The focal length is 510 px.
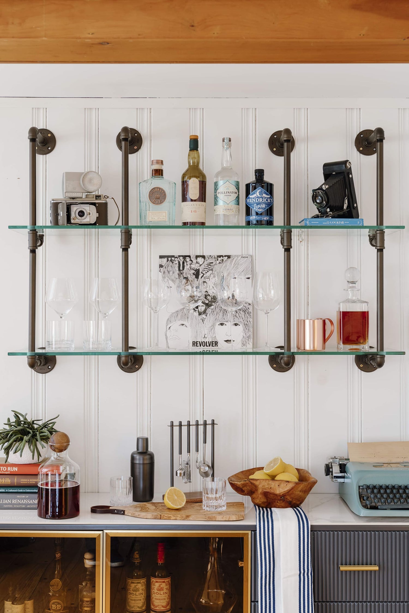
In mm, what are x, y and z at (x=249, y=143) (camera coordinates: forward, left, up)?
(1978, -177, 637)

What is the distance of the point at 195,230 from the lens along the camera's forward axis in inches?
74.6

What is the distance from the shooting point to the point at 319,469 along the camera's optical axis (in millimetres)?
1958

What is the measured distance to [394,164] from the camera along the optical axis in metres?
1.98

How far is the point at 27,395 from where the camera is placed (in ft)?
6.43

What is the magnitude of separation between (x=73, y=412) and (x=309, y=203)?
123 centimetres

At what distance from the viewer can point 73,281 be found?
75.0 inches

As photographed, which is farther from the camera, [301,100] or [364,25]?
[301,100]

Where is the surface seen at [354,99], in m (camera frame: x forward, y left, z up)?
(1.96, -0.58, 0.81)

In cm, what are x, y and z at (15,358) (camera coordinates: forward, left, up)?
(197, 74, -20)

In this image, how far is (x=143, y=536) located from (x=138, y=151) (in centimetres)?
139

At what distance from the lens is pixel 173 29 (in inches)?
61.0

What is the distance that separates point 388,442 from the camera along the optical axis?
6.26ft

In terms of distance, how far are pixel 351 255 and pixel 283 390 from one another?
59 cm

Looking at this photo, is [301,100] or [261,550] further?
[301,100]

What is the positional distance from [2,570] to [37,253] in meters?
1.11

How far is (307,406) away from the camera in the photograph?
1965mm

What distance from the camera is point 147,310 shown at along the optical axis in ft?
6.45

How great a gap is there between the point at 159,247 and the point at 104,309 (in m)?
0.34

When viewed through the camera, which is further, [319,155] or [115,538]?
[319,155]

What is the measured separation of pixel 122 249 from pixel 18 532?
3.25ft
